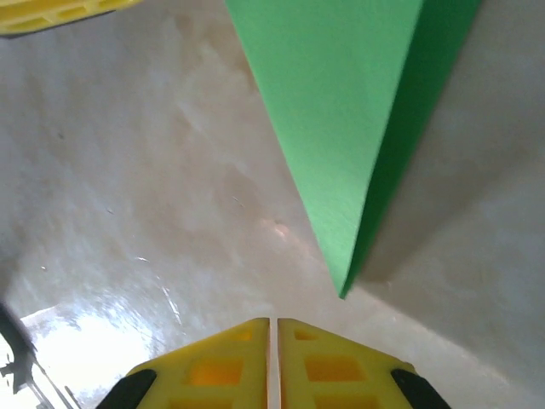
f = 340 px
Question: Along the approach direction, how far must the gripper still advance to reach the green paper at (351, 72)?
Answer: about 35 mm

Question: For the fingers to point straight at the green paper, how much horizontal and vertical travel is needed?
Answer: right: 22 mm; up: 66 mm

